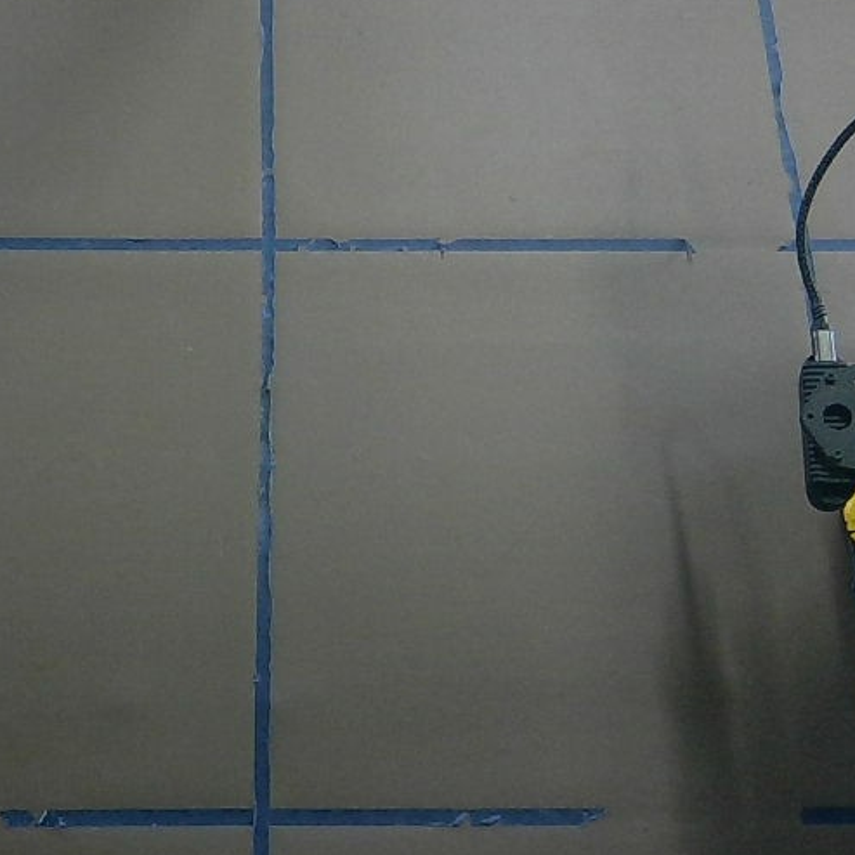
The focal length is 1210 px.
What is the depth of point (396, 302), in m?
0.887
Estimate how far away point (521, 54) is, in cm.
96.1
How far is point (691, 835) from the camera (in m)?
0.757
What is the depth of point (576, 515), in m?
0.826
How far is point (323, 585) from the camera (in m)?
0.808
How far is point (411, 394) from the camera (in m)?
0.857
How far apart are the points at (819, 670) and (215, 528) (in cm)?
40.6
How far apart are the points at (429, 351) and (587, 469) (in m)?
0.137
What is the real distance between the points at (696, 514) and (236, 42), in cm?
50.2
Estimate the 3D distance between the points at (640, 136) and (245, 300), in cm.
33.4
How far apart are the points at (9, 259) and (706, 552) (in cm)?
53.5
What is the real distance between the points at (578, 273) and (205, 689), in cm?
40.2
